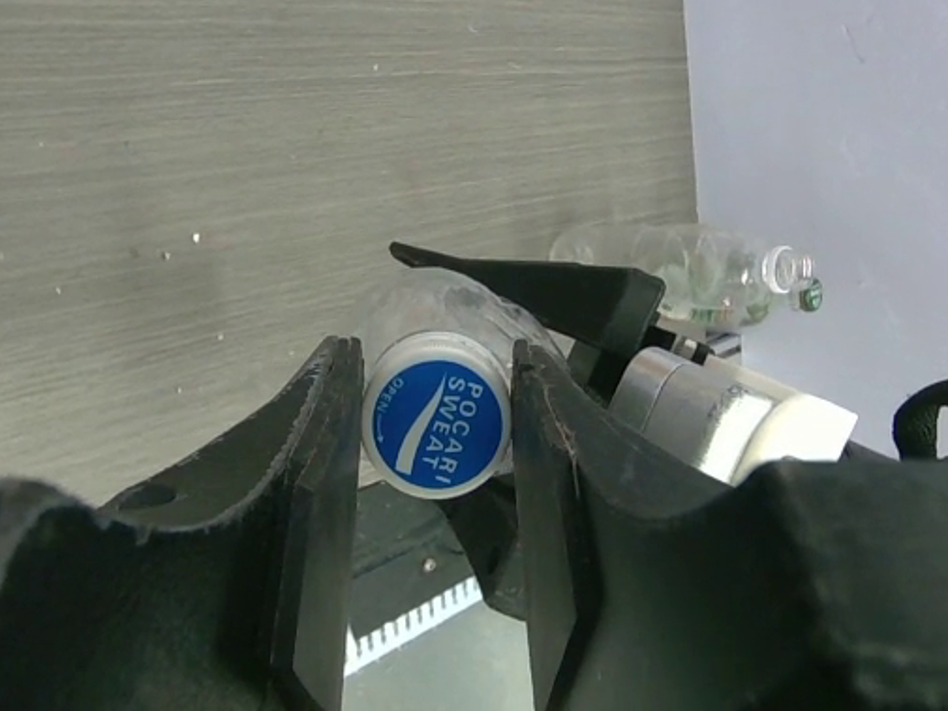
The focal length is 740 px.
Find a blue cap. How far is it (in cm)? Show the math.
Position in the image: (436, 402)
Endpoints: (436, 332), (436, 498)
Apparent span = 498 - 332 = 166 px
Actual span ≈ 3.1 cm
Distance from the camera = focal length · actual span / apparent span = 740 · 3.1 / 166 = 13.8 cm
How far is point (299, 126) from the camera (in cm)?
47.8
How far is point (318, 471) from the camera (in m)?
0.085
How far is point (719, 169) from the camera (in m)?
0.768
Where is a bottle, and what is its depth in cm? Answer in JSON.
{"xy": [723, 276], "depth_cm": 50.2}
